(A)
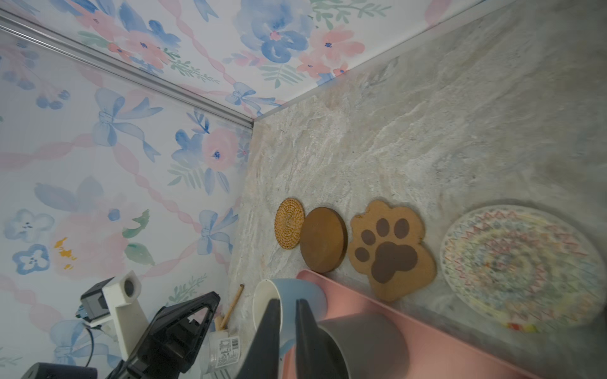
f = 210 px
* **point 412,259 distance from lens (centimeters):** 26.4
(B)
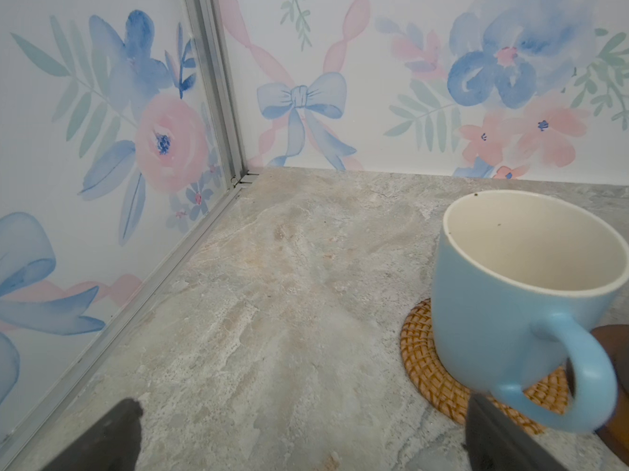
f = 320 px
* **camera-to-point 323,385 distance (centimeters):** 23.1
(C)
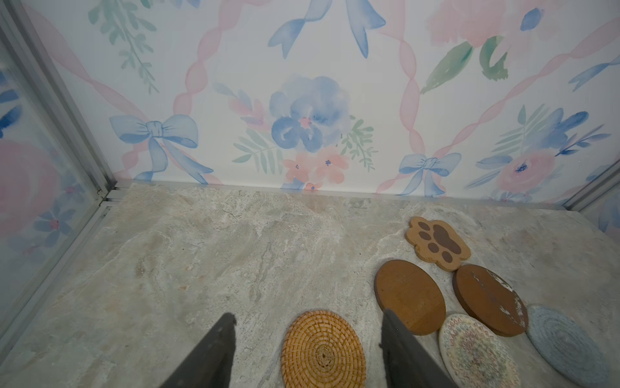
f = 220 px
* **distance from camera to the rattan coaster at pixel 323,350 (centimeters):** 27.6
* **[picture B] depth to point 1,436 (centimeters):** 24.8
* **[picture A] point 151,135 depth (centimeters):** 63.2
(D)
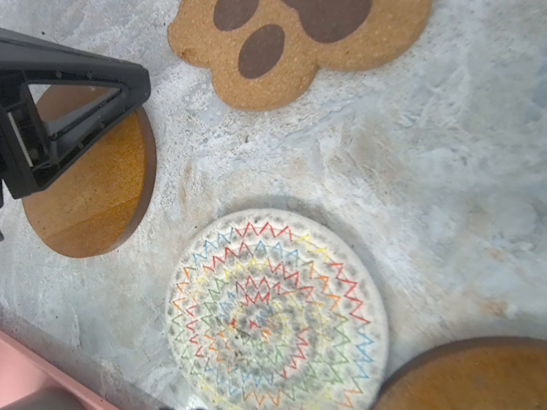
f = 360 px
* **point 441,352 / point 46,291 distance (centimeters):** 22.9
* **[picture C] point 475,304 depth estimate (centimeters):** 34.9
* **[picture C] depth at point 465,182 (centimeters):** 55.1
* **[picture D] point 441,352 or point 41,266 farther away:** point 41,266
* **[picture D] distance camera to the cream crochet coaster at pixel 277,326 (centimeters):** 17.1
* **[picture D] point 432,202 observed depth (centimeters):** 16.4
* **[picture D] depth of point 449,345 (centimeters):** 15.7
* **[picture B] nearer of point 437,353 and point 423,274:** point 437,353
